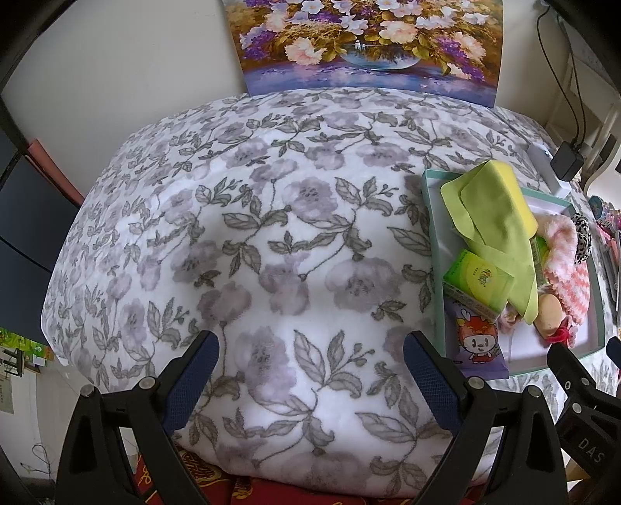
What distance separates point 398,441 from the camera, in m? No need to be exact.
Roughly 0.16 m from the viewpoint.
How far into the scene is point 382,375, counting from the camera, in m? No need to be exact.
Depth: 0.19 m.
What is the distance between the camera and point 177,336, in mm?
Estimated at 238 mm.
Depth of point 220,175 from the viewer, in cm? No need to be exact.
That's 34 cm.
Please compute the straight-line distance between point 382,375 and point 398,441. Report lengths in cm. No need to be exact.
The distance is about 7 cm.
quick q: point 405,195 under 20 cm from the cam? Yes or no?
No
